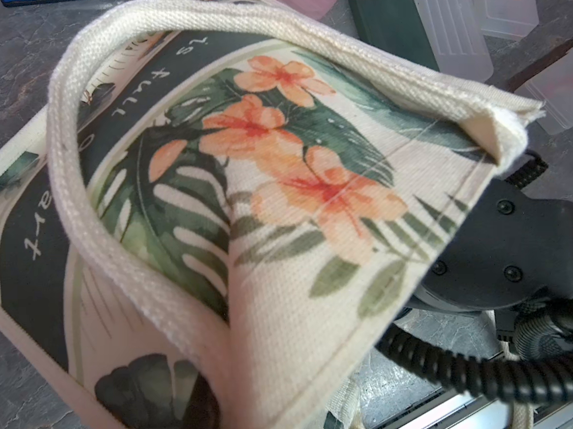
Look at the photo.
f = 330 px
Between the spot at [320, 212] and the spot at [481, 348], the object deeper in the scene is the spot at [481, 348].
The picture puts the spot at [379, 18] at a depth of 0.411 m.
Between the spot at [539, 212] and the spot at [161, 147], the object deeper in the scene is the spot at [539, 212].
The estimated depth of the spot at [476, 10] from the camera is 0.453 m.
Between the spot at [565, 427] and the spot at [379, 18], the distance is 0.432 m.
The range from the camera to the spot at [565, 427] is 0.366 m.
